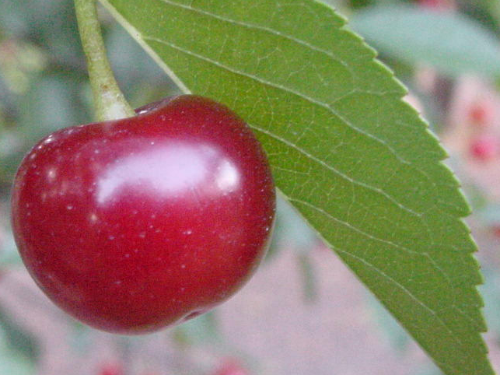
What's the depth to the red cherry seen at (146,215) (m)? 0.093 meters
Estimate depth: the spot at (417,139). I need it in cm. 9.3 centimeters
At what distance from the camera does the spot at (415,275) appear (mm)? 96 millimeters
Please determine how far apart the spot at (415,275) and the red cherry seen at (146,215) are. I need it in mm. 22 millimeters
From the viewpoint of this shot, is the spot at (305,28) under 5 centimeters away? No
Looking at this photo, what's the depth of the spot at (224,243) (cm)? 9.4 centimeters
